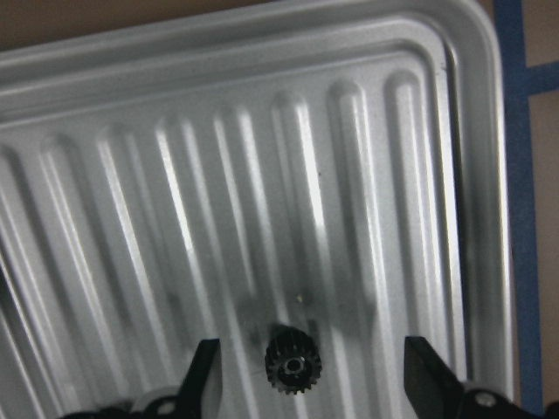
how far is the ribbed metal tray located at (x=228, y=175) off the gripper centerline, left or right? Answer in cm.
Left 3.1 cm
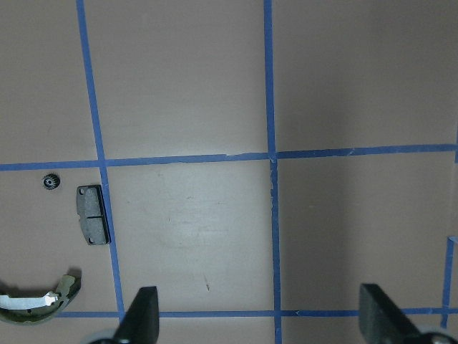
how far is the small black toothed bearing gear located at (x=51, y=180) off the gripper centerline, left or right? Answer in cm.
Left 27.1 cm
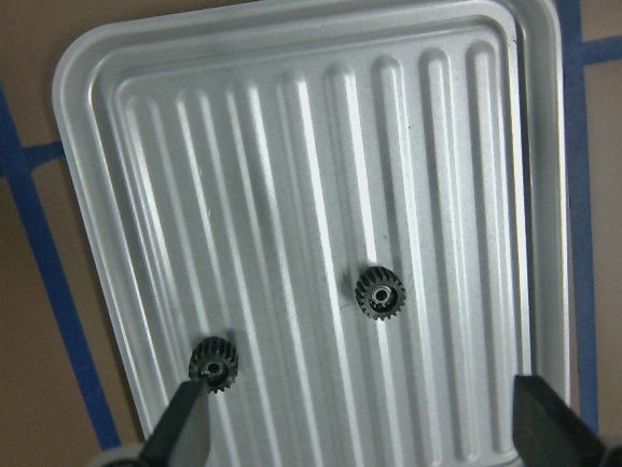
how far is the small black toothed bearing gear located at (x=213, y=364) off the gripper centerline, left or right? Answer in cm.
Left 6.0 cm
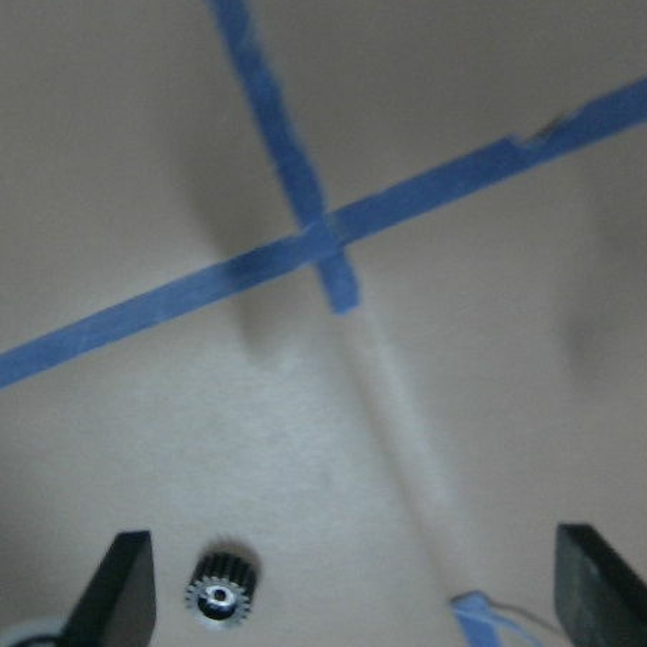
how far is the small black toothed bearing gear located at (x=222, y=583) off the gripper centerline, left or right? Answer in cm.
Left 3.7 cm
